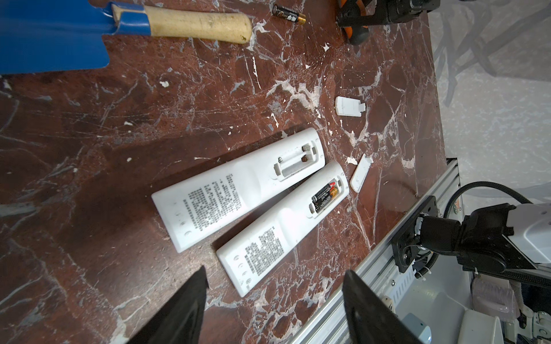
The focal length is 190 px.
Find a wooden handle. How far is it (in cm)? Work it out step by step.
Position in the image: (171, 23)
Opposite edges: (149, 21), (251, 29)
Size in the image = √((251 - 149)² + (29 - 21)²) = 102 px
Actual size ≈ 8.5 cm
Distance = focal length × actual size / size in the image = 190 × 8.5 / 102 = 15.8 cm
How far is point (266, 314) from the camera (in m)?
0.22
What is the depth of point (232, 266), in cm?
17.6
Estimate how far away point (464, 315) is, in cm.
57.9
